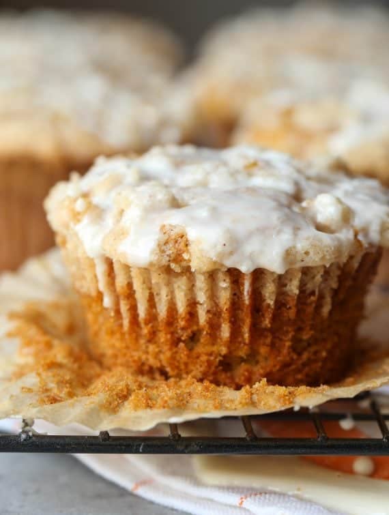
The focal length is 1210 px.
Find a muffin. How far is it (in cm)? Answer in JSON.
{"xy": [220, 262], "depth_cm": 24.9}
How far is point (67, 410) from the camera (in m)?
0.243
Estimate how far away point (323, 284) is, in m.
0.263
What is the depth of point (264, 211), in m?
0.253
